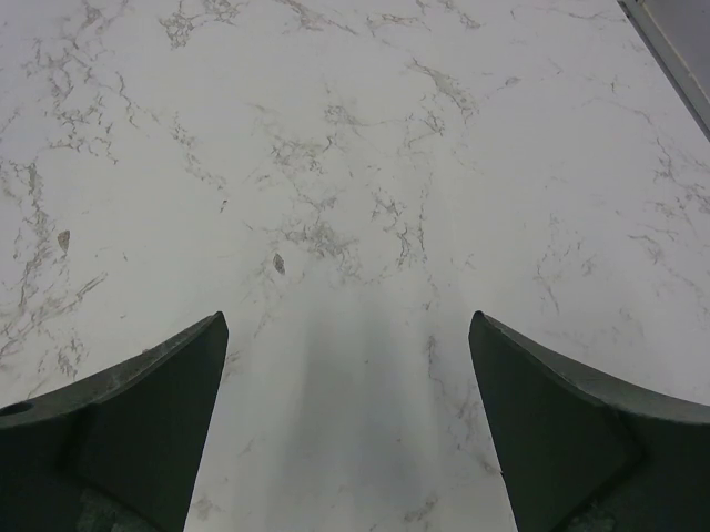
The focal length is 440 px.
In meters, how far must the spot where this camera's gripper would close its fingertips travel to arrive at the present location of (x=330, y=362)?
0.067

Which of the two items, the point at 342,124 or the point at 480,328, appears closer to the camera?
the point at 480,328

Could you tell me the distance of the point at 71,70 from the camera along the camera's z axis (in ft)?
1.083

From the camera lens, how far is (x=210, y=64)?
33.0 cm

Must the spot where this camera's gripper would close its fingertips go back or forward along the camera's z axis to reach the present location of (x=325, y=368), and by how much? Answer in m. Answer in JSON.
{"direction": "forward", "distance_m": 0.060}

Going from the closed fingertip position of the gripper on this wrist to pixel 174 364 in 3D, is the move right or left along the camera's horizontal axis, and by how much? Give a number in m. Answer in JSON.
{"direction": "left", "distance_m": 0.043}

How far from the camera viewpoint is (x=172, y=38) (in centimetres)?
34.9

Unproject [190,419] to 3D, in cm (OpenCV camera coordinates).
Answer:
(-4.4, 4.2, 11.8)

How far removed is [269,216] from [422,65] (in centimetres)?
17.1

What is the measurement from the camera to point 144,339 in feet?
0.716

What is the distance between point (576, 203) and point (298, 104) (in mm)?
193

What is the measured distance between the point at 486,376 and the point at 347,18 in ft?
1.081

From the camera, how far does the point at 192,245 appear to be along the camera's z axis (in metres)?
0.246

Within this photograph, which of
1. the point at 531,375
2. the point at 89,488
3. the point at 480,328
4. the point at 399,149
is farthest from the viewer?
the point at 399,149

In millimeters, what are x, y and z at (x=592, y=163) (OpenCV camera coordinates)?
(151, -65, 271)

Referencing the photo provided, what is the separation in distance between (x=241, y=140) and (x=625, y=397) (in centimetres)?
26.6

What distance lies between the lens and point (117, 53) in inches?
13.37

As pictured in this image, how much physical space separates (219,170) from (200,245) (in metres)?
0.057

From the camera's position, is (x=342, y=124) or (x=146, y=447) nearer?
(x=146, y=447)

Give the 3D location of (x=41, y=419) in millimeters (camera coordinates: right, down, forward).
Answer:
(-49, 24, 68)

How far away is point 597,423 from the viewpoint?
7.4 centimetres

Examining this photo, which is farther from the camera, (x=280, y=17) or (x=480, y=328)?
(x=280, y=17)

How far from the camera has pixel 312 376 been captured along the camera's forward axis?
20.7 centimetres

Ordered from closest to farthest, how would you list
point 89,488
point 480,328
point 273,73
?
1. point 89,488
2. point 480,328
3. point 273,73

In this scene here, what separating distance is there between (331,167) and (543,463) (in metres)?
0.215

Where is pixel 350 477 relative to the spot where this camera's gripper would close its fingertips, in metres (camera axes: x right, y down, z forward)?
(0.001, 0.069, 0.036)

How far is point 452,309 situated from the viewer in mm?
223
